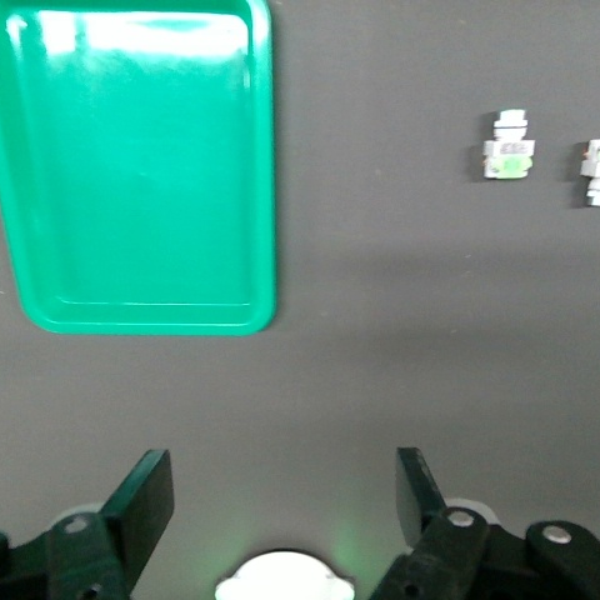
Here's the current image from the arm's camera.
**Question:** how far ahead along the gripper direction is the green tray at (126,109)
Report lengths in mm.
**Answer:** Approximately 321 mm

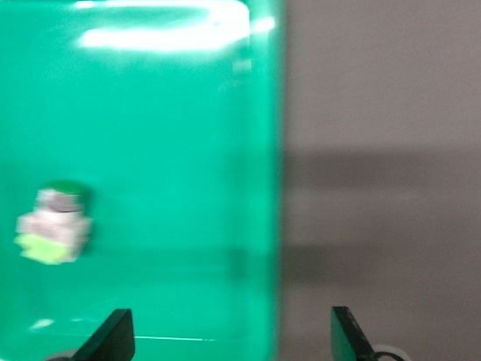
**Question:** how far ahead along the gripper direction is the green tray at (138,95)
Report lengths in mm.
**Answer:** Approximately 101 mm

